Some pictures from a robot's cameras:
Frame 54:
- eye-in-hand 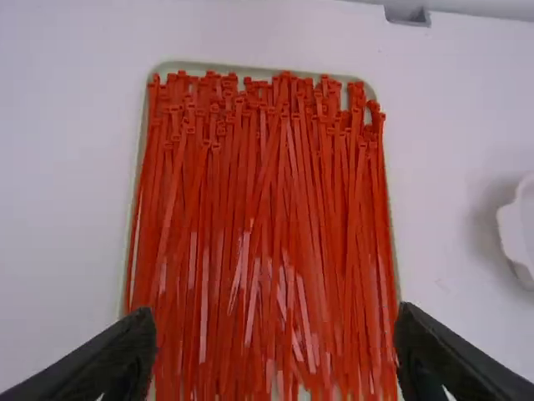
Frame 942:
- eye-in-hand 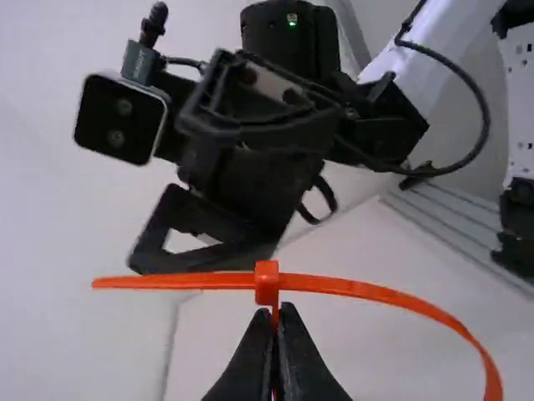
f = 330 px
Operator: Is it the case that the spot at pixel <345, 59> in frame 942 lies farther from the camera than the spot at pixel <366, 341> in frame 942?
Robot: Yes.
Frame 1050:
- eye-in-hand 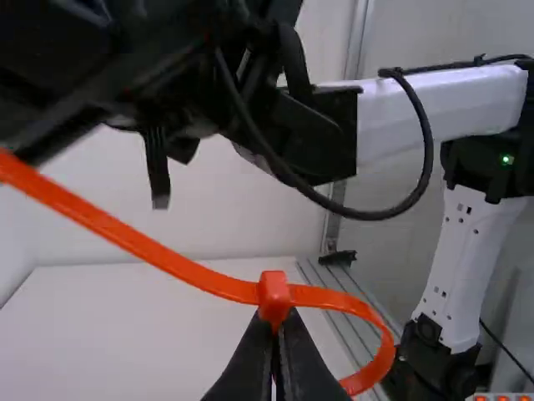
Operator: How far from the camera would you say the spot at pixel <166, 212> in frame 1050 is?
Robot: 844 mm.
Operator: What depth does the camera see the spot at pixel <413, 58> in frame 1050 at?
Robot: 815 mm.
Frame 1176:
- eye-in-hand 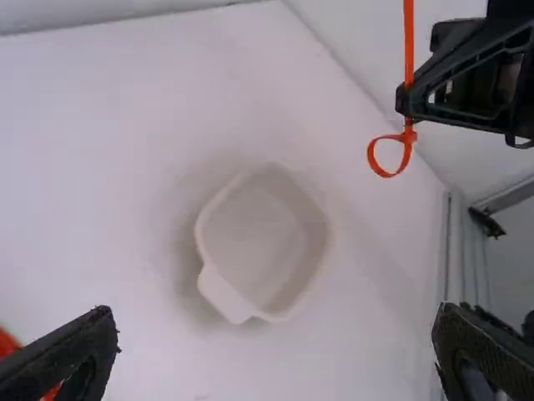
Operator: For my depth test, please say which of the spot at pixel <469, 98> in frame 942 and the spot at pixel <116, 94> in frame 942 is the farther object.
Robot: The spot at pixel <469, 98> in frame 942.
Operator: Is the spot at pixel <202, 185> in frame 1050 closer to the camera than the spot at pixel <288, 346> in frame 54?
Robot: No.
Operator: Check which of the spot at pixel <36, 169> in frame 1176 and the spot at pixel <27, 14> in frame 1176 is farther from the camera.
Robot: The spot at pixel <27, 14> in frame 1176.
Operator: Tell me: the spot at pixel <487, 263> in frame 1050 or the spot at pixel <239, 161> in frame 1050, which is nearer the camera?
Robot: The spot at pixel <487, 263> in frame 1050.
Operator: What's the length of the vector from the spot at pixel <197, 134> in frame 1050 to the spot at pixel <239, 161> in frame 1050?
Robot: 680 mm.
